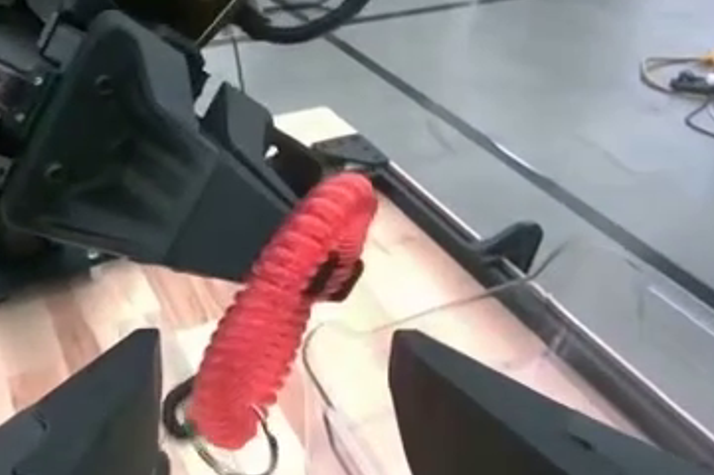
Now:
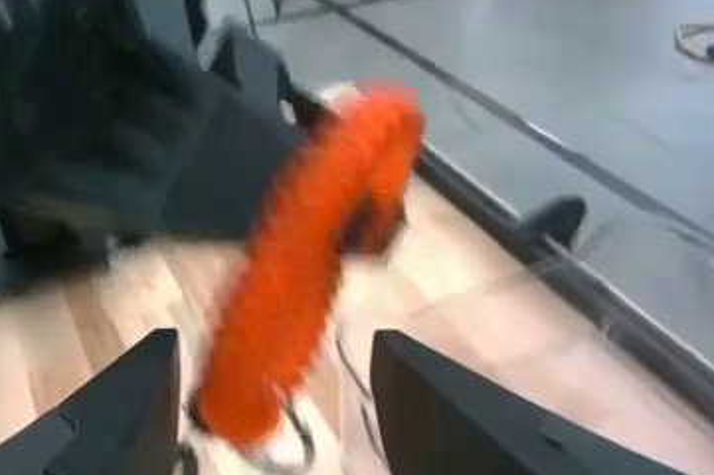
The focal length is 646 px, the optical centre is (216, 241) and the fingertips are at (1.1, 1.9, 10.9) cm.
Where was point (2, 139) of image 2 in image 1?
[29, 185]
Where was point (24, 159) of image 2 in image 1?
[46, 201]
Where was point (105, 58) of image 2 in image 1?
[119, 116]
